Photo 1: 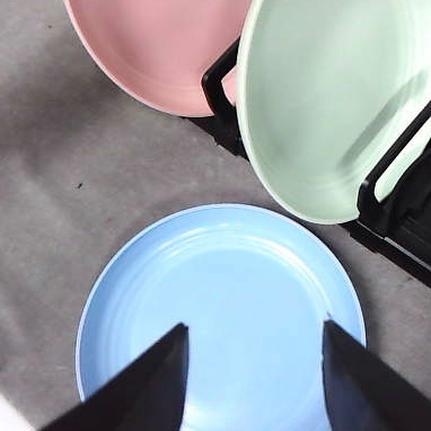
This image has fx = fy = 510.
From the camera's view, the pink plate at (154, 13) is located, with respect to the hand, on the left.
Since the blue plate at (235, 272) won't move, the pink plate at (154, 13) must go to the right in the image to meet it.
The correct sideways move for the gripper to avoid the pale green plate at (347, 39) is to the left.
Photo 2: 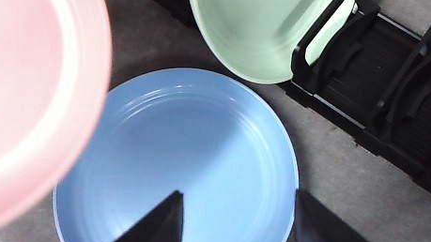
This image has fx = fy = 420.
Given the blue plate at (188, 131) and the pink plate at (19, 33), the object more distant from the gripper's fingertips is the blue plate.
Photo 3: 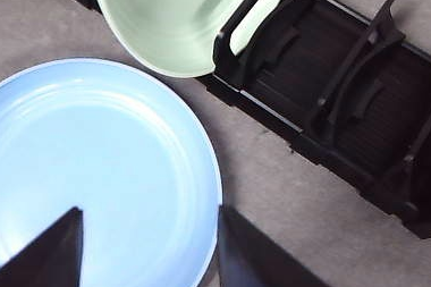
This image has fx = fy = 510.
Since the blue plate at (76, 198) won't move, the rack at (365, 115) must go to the left in the image to meet it.
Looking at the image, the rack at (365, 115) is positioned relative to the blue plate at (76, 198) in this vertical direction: up.
